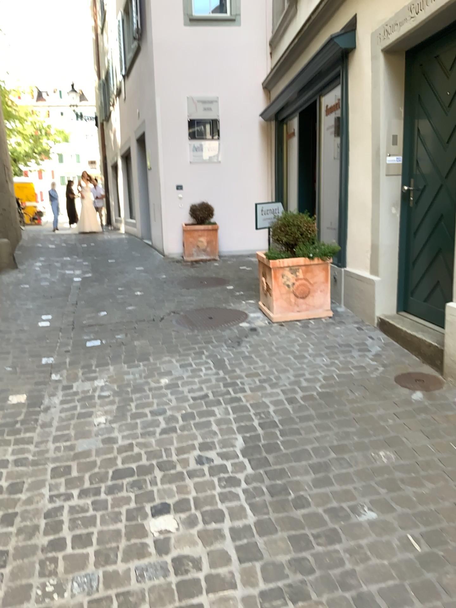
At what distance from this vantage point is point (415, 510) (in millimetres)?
2074

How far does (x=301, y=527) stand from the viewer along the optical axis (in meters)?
2.01

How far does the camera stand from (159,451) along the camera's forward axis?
2.56 m

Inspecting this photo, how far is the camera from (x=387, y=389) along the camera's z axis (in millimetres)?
3104

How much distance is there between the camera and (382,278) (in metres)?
4.13

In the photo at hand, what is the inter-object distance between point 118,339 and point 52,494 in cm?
208

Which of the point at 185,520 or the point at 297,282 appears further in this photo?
the point at 297,282

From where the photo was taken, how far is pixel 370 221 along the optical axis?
13.8ft

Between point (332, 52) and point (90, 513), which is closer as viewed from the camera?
point (90, 513)

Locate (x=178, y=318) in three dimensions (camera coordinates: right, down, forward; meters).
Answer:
(-0.48, 0.15, 4.81)

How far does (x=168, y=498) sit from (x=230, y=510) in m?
0.28

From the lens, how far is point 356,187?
449 centimetres

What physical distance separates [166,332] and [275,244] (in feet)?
4.11

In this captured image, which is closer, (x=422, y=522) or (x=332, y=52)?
(x=422, y=522)

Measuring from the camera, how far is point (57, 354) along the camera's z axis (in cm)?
400

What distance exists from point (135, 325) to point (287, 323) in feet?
4.52

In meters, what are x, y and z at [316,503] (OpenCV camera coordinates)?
(0.36, 0.84, 2.14)

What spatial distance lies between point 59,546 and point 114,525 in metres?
0.22

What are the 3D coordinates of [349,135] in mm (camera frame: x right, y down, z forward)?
(1068, -1482, 4539)

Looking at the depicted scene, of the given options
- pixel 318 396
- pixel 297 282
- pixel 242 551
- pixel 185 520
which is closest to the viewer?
pixel 242 551

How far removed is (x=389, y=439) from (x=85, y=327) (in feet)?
9.86

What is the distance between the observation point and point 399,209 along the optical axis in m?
4.03

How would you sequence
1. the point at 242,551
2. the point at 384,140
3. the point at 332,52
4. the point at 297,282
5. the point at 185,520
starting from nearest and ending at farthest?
1. the point at 242,551
2. the point at 185,520
3. the point at 384,140
4. the point at 297,282
5. the point at 332,52
